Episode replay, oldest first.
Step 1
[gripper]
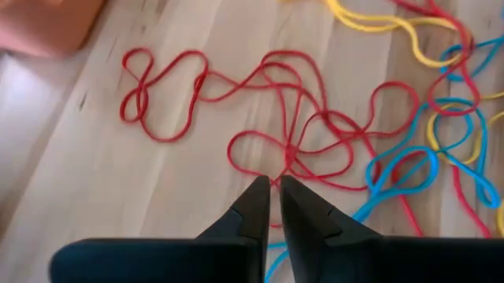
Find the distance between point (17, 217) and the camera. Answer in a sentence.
It's roughly 17.0 centimetres from the lens.
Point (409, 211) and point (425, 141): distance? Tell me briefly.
Looks like 4.8 centimetres.
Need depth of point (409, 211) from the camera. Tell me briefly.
15.4 centimetres, roughly.
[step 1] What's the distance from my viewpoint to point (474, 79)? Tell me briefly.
Approximately 17.4 centimetres.
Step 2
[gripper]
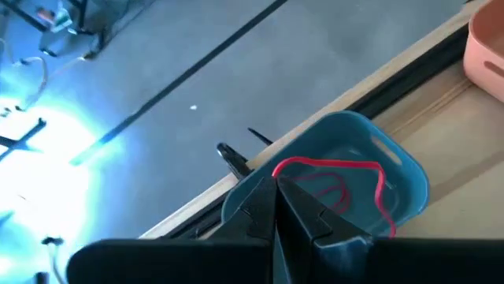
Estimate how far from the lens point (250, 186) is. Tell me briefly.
Looks like 23.8 centimetres.
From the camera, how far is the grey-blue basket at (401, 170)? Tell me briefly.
20.7 centimetres or so.
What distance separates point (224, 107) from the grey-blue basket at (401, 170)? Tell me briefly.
About 134.3 centimetres, straight-line.
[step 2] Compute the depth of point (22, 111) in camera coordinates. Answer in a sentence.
Its depth is about 256.6 centimetres.
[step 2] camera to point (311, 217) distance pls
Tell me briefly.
About 6.9 centimetres from the camera.
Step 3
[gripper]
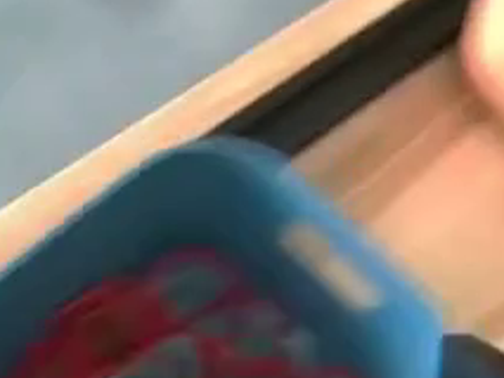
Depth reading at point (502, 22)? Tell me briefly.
Roughly 25.9 centimetres.
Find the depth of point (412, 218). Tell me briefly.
Looks like 27.3 centimetres.
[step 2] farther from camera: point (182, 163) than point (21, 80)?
no
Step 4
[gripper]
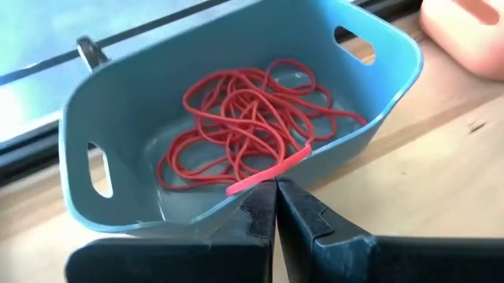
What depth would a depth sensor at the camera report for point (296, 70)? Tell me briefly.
18.9 centimetres or so.
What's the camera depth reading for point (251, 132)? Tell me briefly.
Roughly 16.2 centimetres from the viewpoint.
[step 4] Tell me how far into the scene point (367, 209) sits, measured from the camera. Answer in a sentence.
I'd say 14.8 centimetres.
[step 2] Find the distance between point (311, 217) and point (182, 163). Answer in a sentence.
My estimate is 147.1 centimetres.
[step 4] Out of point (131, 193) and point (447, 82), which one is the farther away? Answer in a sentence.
The more distant is point (447, 82).
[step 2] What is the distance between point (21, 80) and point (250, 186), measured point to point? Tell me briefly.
Looks like 373.4 centimetres.
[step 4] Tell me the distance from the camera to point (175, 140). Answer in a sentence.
The depth is 17.0 centimetres.
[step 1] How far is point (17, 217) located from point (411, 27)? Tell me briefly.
30.5 centimetres
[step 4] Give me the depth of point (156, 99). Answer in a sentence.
The camera is 16.1 centimetres from point (156, 99).
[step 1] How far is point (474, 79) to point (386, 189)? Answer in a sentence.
It's about 10.2 centimetres.
